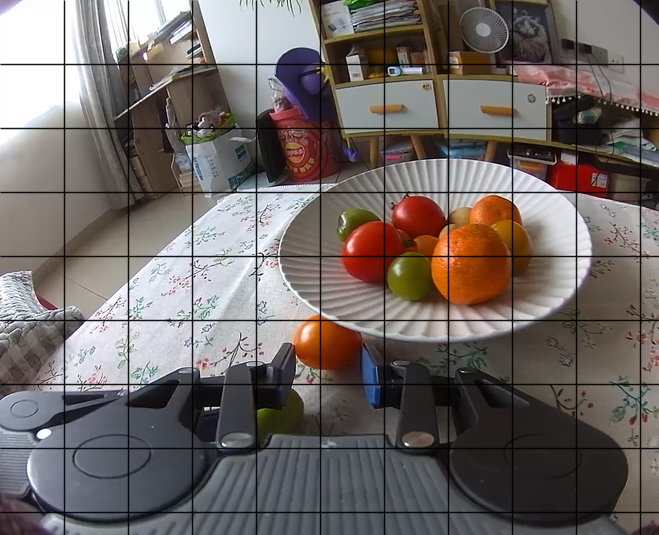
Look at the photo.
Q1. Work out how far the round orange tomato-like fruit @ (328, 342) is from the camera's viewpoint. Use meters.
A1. 0.138 metres

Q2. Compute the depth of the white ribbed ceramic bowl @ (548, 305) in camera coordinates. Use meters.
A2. 0.112 metres

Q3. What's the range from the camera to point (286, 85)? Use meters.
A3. 1.037 metres

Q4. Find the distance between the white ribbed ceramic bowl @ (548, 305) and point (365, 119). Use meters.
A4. 1.089 metres

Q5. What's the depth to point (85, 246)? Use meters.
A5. 1.637 metres

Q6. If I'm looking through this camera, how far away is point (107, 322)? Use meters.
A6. 0.265 metres

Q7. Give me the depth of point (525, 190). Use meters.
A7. 0.200 metres

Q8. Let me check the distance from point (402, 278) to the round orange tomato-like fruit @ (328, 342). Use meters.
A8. 0.052 metres

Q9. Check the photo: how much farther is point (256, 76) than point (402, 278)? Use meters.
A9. 1.145 metres

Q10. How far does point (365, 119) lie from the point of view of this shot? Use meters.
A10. 1.019 metres

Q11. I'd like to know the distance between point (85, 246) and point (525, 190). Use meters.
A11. 2.340 metres

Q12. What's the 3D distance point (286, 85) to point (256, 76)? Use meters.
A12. 0.435 metres

